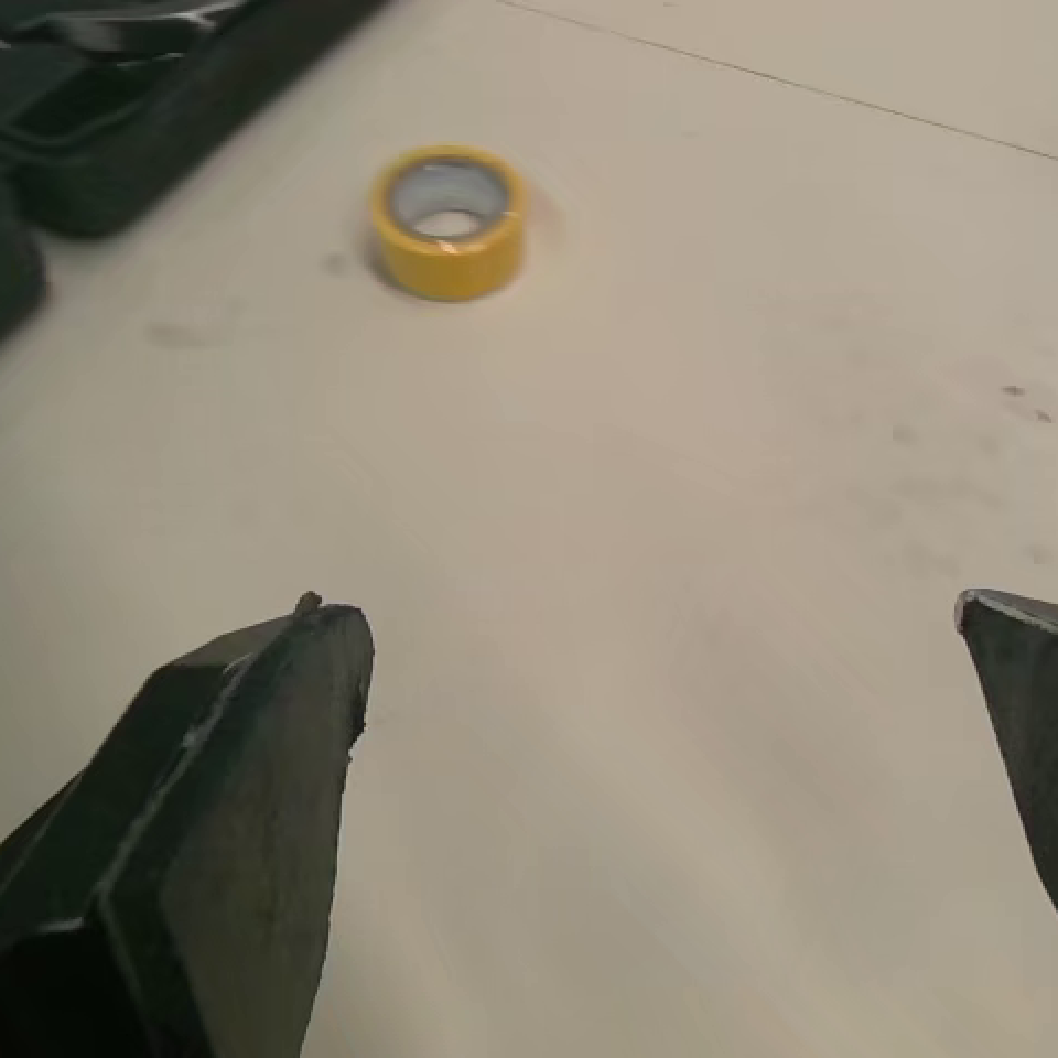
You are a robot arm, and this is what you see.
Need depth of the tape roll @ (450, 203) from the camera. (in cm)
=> approx. 26.4 cm
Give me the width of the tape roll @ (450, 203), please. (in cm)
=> approx. 4.2 cm
